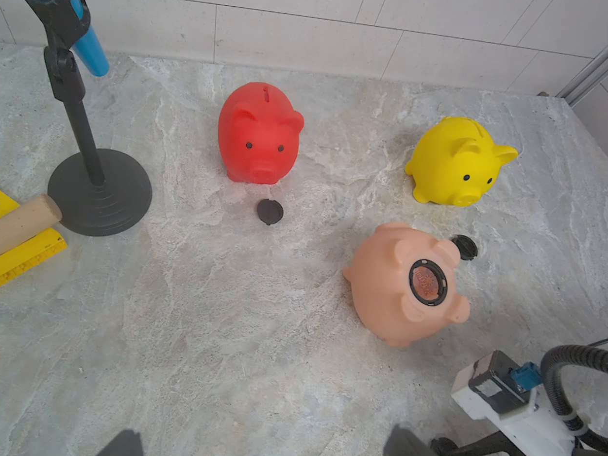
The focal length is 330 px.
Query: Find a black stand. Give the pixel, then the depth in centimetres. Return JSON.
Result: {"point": [97, 190], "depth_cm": 36.6}
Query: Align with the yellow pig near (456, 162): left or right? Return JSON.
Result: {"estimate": "right"}
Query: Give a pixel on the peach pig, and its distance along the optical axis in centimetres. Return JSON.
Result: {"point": [396, 291], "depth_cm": 31.6}
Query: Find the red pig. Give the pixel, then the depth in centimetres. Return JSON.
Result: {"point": [258, 134], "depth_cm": 36.4}
